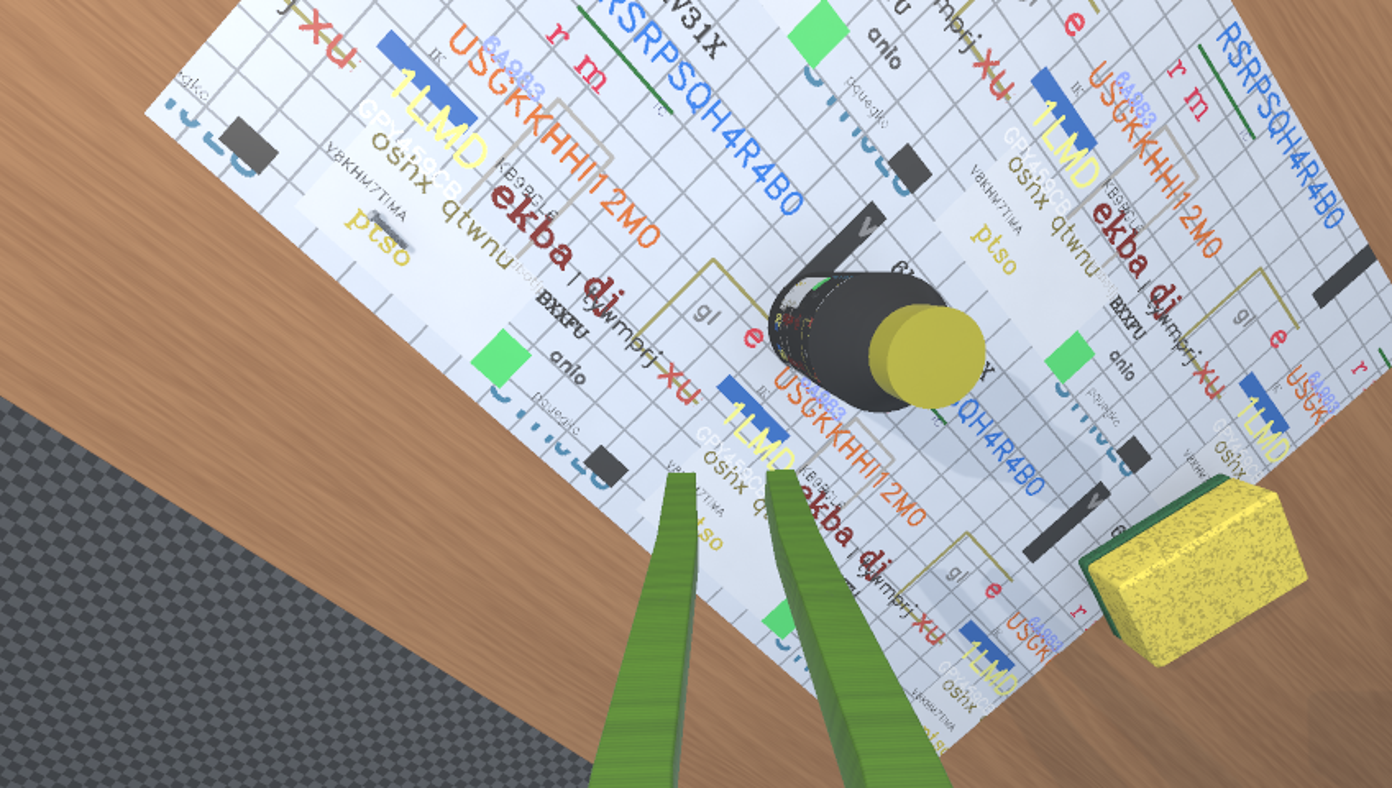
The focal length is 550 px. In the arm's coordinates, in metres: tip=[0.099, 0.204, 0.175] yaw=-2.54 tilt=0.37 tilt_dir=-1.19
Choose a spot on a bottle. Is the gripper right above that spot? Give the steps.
Bottle: pixel (877, 340)
Going straight down, the gripper lands at: (688, 388)
Error right in the image ≈ 0.050 m
Error up in the image ≈ 0.034 m
Image right, in the arm's axes = (cos(yaw), sin(yaw)) = (cos(-2.54), sin(-2.54)) = (-0.824, -0.566)
Image up, in the arm's axes = (-sin(yaw), cos(yaw)) = (0.566, -0.824)
Move = error right · image right + error up · image up = 0.050 · (-0.824, -0.566) + 0.034 · (0.566, -0.824) = (-0.022, -0.056) m
Target = tip + move = (0.099, 0.204) + (-0.022, -0.056) = (0.077, 0.148) m
Length of the move = √((-0.022)² + (-0.056)²) = 0.060 m
Lined up (within 0.02 m)? 0.060 ≥ 0.02, so no
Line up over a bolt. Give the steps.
Bolt: pixel (386, 229)
Going straight down, the gripper lands at: (688, 388)
Error right in the image ≈ -0.126 m
Error up in the image ≈ 0.076 m
Image right, in the arm's axes = (cos(yaw), sin(yaw)) = (cos(-2.54), sin(-2.54)) = (-0.824, -0.566)
Image up, in the arm's axes = (-sin(yaw), cos(yaw)) = (0.566, -0.824)
Move = error right · image right + error up · image up = -0.126 · (-0.824, -0.566) + 0.076 · (0.566, -0.824) = (0.147, 0.009) m
Target = tip + move = (0.099, 0.204) + (0.147, 0.009) = (0.246, 0.213) m
Length of the move = √(0.147² + 0.009²) = 0.147 m
Already lined up (within 0.02 m)? 0.147 ≥ 0.02, so no
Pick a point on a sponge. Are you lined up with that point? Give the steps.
Sponge: pixel (1194, 568)
Going straight down, the gripper lands at: (688, 388)
Error right in the image ≈ 0.255 m
Error up in the image ≈ -0.099 m
Image right, in the arm's axes = (cos(yaw), sin(yaw)) = (cos(-2.54), sin(-2.54)) = (-0.824, -0.566)
Image up, in the arm's axes = (-sin(yaw), cos(yaw)) = (0.566, -0.824)
Move = error right · image right + error up · image up = 0.255 · (-0.824, -0.566) + (-0.099) · (0.566, -0.824) = (-0.266, -0.063) m
Target = tip + move = (0.099, 0.204) + (-0.266, -0.063) = (-0.167, 0.141) m
Length of the move = √((-0.266)² + (-0.063)²) = 0.273 m
Lined up (within 0.02 m)? 0.273 ≥ 0.02, so no
